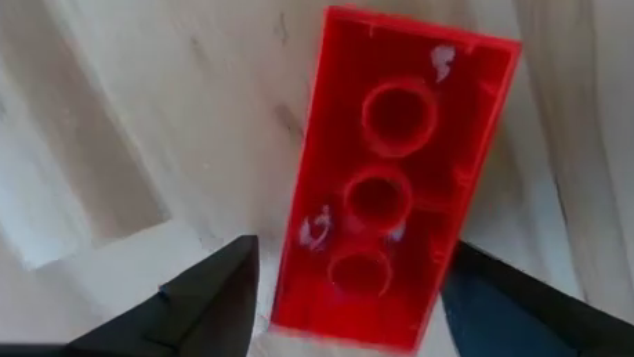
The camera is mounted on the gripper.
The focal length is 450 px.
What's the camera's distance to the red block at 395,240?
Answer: Approximately 3.4 in.
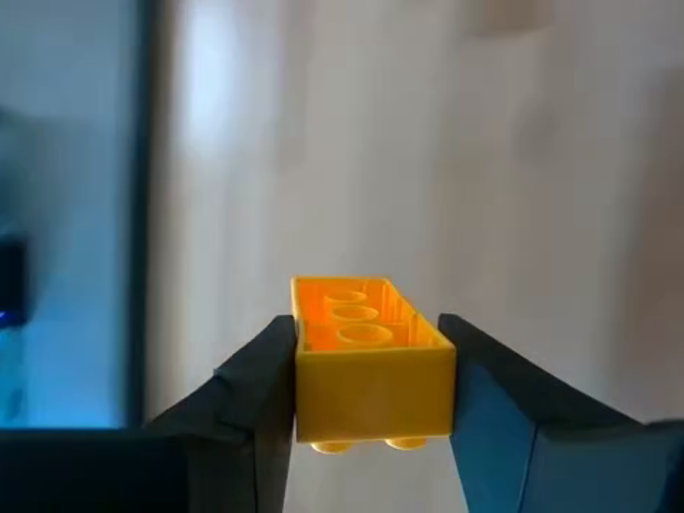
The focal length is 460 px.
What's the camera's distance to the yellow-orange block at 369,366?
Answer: Approximately 3.3 in.
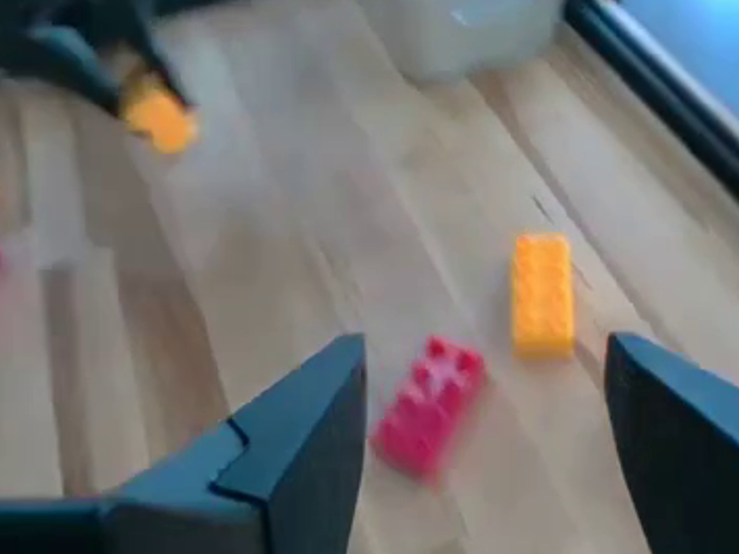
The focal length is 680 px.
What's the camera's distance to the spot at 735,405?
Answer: Approximately 2.9 in.
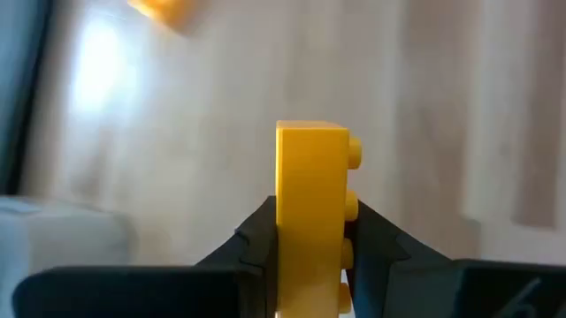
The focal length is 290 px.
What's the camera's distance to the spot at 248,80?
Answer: Approximately 8.6 in.
